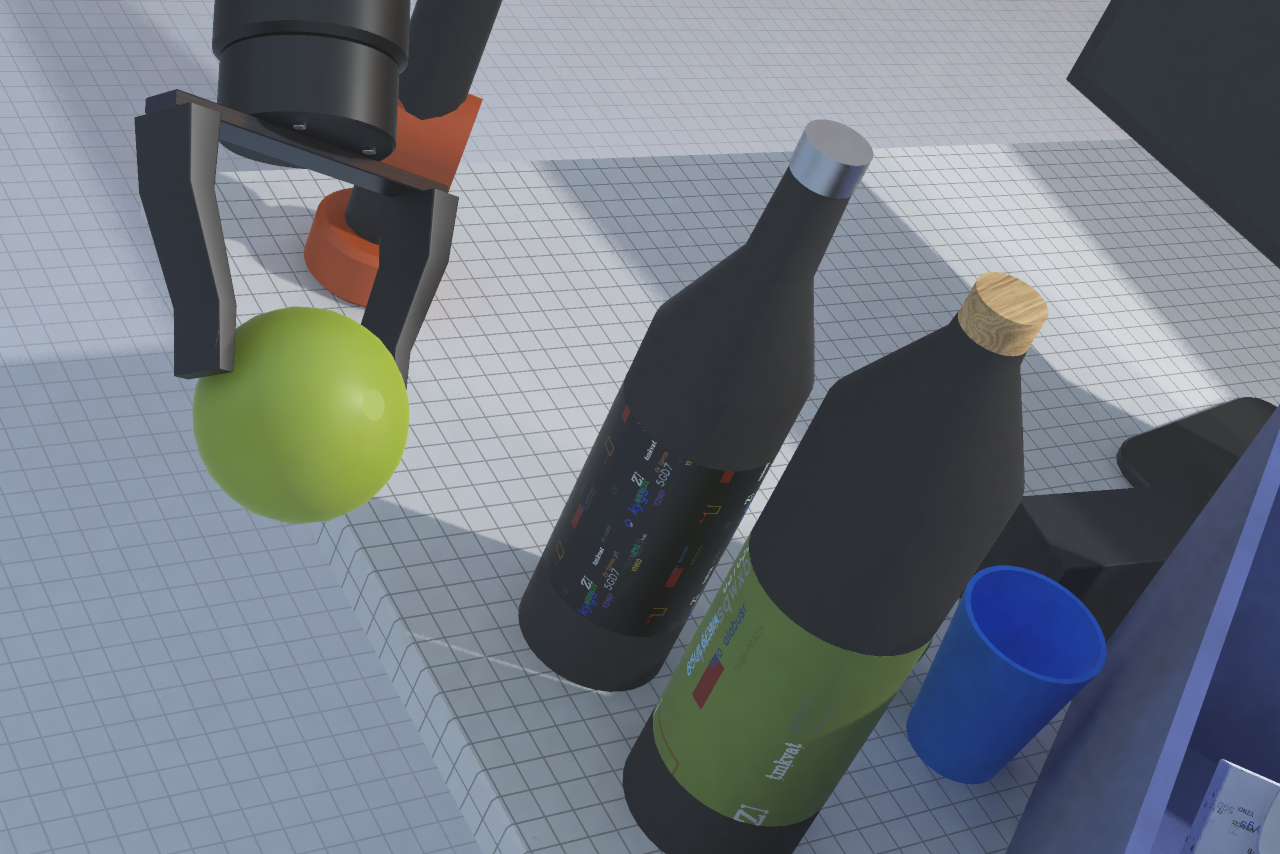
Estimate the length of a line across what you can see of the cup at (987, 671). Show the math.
Actual span ≈ 10.9 cm
Opposite edges: (912, 747), (1068, 591)
Span in the image = √((1068 − 912)² + (747 − 591)²) = 221 px
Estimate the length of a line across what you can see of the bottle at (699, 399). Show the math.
Actual span ≈ 7.4 cm
Opposite edges: (631, 365), (783, 441)
Span in the image = √((783 − 631)² + (441 − 365)²) = 170 px
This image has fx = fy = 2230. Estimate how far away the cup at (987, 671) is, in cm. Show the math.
Distance from the camera = focal length × actual span ÷ span in the image = 2230 × 10.9 ÷ 221 = 110.0 cm
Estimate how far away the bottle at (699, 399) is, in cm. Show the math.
Distance from the camera = focal length × actual span ÷ span in the image = 2230 × 7.4 ÷ 170 = 97.1 cm
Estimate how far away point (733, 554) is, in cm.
116.1
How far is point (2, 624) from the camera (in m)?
1.772
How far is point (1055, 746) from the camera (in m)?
1.124
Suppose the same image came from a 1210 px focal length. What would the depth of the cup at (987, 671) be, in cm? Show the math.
Distance from the camera = focal length × actual span ÷ span in the image = 1210 × 10.9 ÷ 221 = 59.7 cm
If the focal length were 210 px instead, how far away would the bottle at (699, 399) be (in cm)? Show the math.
Distance from the camera = focal length × actual span ÷ span in the image = 210 × 7.4 ÷ 170 = 9.1 cm
